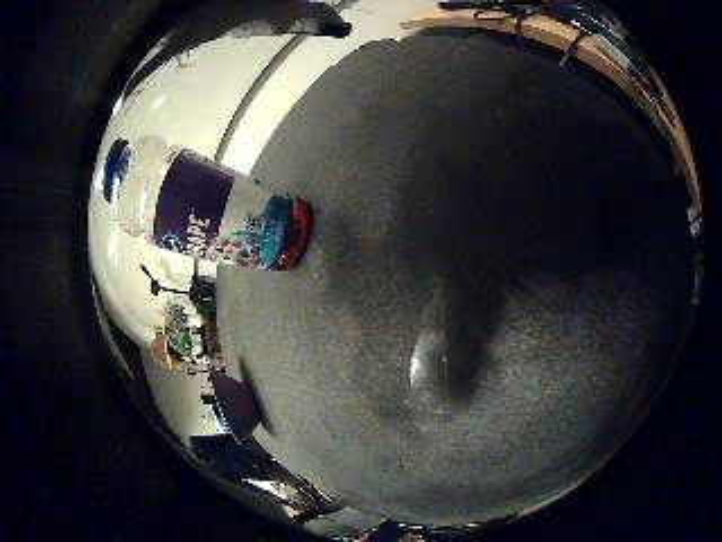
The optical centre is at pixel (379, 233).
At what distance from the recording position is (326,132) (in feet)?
0.565

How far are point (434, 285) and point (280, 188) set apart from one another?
23.1 centimetres

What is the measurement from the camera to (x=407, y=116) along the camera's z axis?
107 mm

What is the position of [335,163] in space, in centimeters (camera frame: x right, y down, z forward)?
(-5.0, -5.5, 13.8)

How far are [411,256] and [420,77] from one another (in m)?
0.144

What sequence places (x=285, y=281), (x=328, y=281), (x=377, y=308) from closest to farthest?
(x=377, y=308), (x=328, y=281), (x=285, y=281)

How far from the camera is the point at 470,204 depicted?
2.72 inches

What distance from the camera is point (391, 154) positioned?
0.340 ft

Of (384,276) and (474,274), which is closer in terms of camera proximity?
(474,274)

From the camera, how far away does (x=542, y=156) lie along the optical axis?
0.055 metres

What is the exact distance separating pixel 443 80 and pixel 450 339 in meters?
0.161

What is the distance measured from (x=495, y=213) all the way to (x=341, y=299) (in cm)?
9.2

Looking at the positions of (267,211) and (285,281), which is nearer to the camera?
(267,211)

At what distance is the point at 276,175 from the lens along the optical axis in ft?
0.786

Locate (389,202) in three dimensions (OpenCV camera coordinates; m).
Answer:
(-0.002, -0.014, 0.094)

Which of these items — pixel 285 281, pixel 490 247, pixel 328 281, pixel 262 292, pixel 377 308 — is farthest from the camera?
pixel 262 292

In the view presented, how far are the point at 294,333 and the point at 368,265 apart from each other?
3.77 inches

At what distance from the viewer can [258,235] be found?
0.294 feet

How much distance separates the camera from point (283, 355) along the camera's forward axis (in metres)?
0.115

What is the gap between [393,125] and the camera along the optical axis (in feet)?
0.365

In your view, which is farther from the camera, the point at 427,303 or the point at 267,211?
the point at 267,211

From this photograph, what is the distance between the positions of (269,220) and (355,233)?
0.059 metres

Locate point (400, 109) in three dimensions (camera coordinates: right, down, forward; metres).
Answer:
(0.006, -0.089, 0.113)
